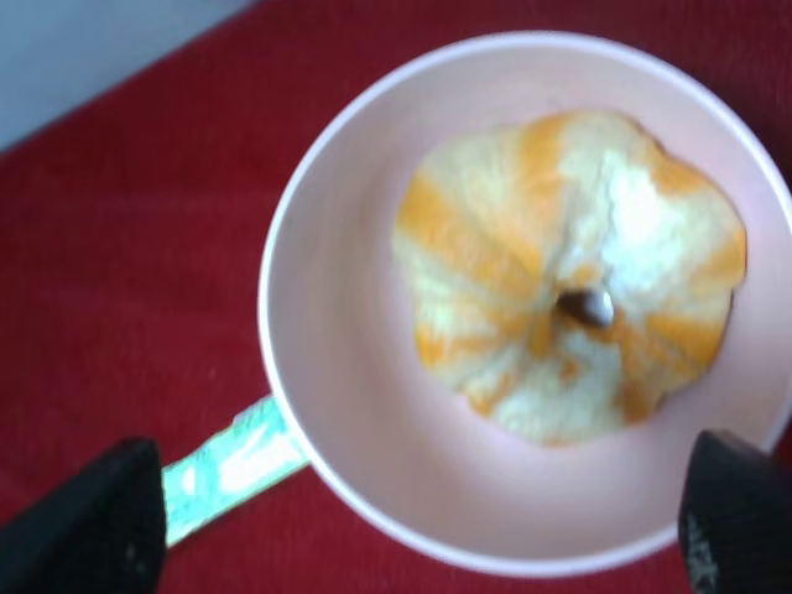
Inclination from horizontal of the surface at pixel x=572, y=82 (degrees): 78 deg
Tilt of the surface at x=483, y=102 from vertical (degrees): 18 deg
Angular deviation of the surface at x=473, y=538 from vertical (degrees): 15 deg
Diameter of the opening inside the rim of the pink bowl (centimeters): 14 cm
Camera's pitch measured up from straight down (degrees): 12 deg
